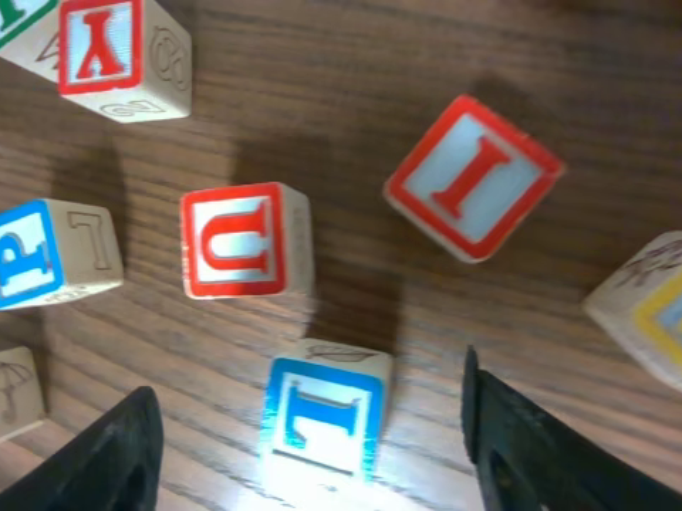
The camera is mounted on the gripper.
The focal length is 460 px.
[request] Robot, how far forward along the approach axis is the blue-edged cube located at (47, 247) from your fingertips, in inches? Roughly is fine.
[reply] 2
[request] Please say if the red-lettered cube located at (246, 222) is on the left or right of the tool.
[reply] left
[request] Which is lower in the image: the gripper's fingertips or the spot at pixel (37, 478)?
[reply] the spot at pixel (37, 478)
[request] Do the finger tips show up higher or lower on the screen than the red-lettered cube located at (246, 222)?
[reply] lower
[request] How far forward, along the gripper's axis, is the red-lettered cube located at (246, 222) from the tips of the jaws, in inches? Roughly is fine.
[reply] 2
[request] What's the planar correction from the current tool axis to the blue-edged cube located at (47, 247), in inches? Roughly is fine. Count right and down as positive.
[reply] [-3, -1]
